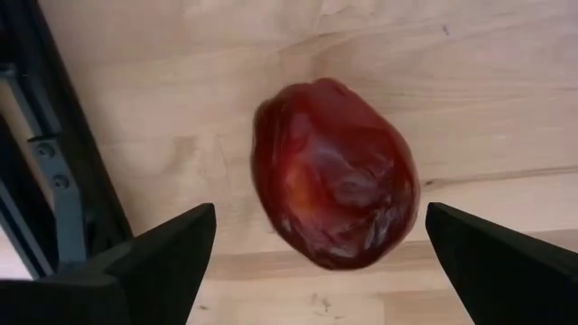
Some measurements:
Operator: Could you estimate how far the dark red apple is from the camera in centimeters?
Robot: 11 cm
